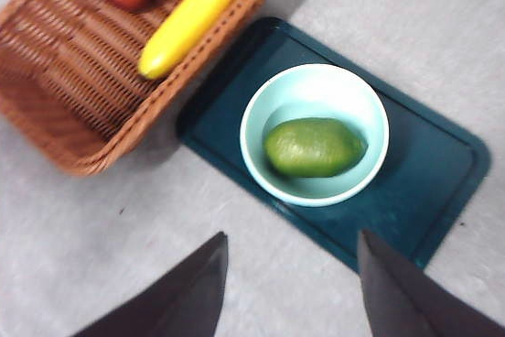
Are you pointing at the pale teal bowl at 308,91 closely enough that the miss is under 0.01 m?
Nope.
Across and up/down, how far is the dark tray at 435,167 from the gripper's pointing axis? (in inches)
Right by 5.1 in, down by 3.2 in.
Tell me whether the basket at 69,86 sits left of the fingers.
Yep.
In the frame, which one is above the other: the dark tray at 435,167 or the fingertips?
The dark tray at 435,167.
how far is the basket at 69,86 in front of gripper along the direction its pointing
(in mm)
316 mm.
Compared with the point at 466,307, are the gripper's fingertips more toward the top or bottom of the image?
Top.
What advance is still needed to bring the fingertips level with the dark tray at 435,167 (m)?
0.236 m.
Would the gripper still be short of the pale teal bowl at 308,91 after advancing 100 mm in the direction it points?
Yep.
